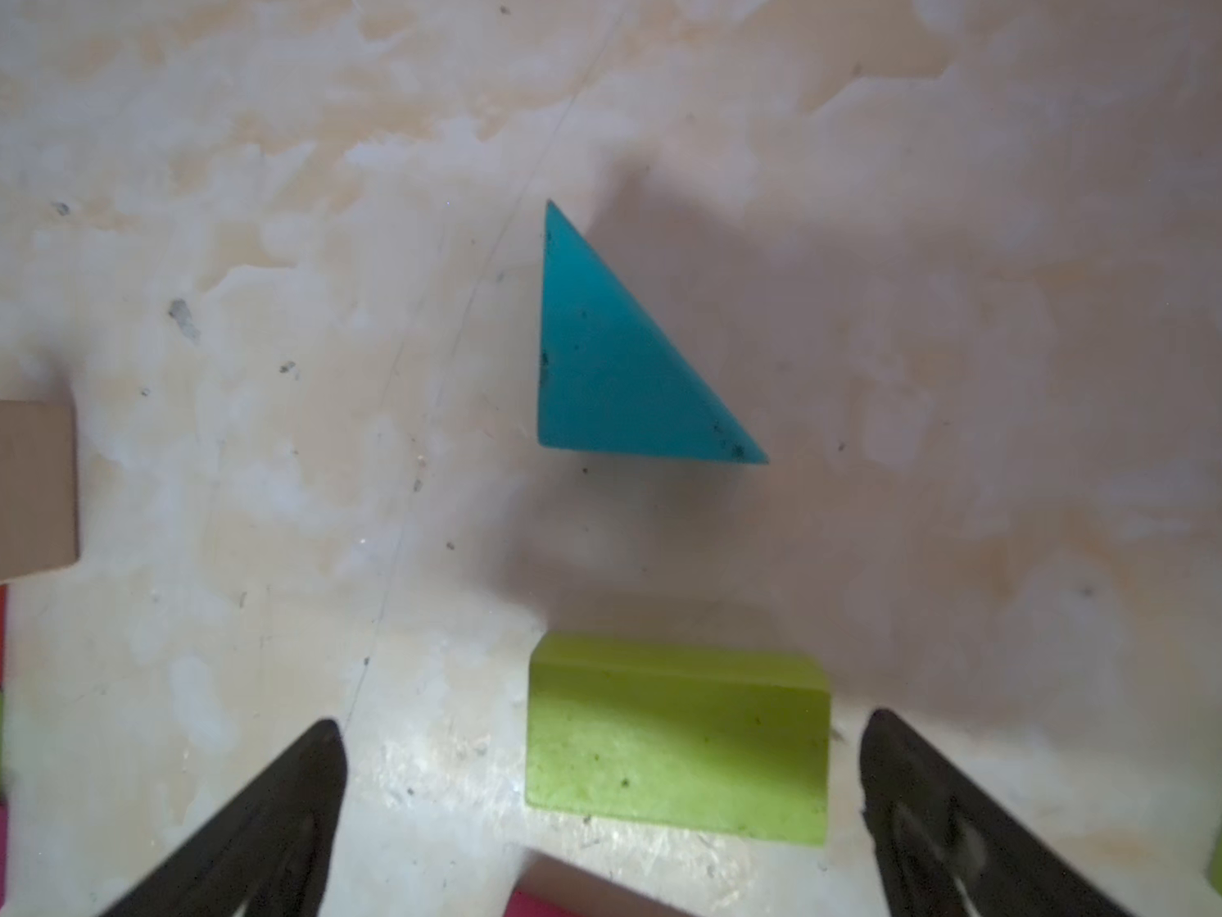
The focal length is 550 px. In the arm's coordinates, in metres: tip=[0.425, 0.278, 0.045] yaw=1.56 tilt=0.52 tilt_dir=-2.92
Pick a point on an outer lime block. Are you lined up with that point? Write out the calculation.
Outer lime block: pixel (682, 737)
Where the gripper would land: (604, 718)
Offset right in the image ~ 0.016 m
Offset up in the image ~ -0.003 m
Image right, in the arm's axes = (cos(yaw), sin(yaw)) = (cos(1.56), sin(1.56)) = (0.011, 1.000)
Image up, in the arm's axes = (-sin(yaw), cos(yaw)) = (-1.000, 0.011)
Move = offset right * image right + offset up * image up = 0.016 * (0.011, 1.000) + (-0.003) * (-1.000, 0.011) = (0.003, 0.016) m
New position = tip + move = (0.425, 0.278) + (0.003, 0.016) = (0.428, 0.294) m
Length of the move = sqrt(0.003**2 + 0.016**2) = 0.016 m
Lined up (within 0.02 m)? 0.016 < 0.02, so yes
